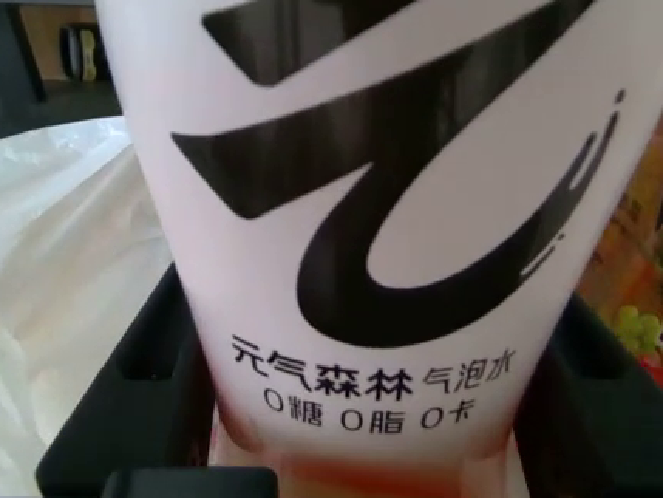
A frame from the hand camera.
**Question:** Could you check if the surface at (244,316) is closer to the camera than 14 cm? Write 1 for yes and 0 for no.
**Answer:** 1

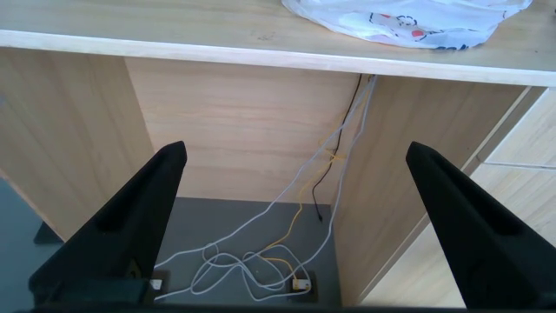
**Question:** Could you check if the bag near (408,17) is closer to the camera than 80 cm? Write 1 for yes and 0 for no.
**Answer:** 1

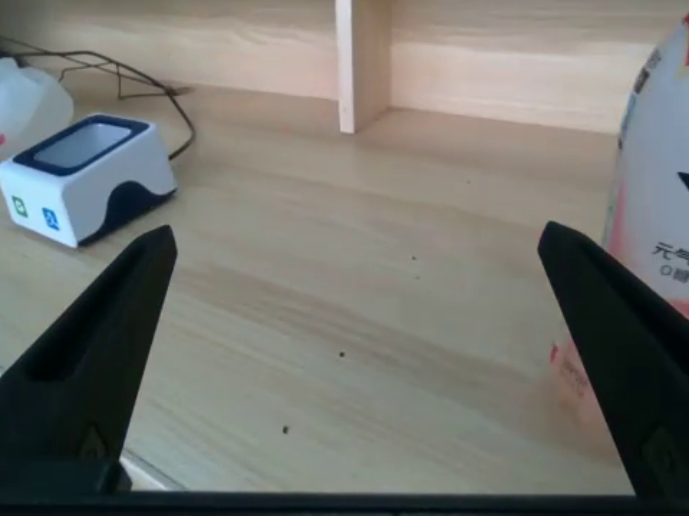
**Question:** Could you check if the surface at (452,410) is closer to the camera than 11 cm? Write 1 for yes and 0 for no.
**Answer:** 0

